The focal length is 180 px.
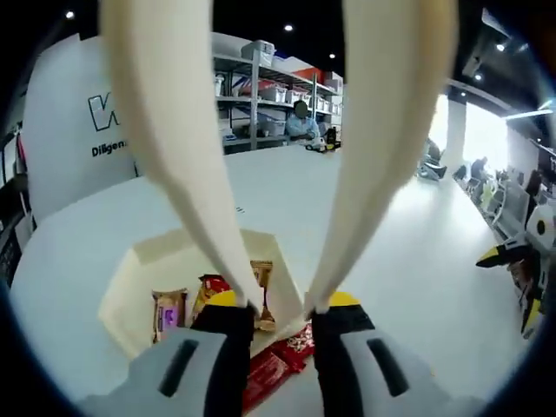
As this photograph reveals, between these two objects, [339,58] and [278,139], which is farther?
[339,58]

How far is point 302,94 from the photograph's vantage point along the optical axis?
8.899 ft

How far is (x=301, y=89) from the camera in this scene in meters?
3.022

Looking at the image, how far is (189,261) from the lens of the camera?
0.201 m

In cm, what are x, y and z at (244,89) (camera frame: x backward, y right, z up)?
(-210.2, -51.0, 163.8)

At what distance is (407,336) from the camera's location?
4.53 inches

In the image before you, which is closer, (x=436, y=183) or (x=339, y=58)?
(x=436, y=183)

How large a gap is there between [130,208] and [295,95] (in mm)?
2973

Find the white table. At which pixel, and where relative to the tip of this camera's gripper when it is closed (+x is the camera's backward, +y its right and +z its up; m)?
(408,261), offset (-0.091, 0.190, -0.026)

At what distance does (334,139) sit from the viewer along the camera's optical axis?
138.5 centimetres

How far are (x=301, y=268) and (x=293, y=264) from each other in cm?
1.2

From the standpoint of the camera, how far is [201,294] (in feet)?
0.470

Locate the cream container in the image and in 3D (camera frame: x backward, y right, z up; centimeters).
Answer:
(143,278), at (-16.1, -16.4, -8.3)

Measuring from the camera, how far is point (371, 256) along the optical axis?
9.08 inches

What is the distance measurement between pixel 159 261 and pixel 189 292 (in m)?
0.070

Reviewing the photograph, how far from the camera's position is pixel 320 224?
30.8 centimetres

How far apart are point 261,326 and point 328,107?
4.243 metres

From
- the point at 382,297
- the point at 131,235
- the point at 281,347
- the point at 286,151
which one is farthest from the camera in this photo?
the point at 286,151

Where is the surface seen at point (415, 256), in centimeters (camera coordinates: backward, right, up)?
(-22.1, 20.7, -7.3)

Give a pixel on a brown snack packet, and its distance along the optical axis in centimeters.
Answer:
(264, 274), 17.8 centimeters
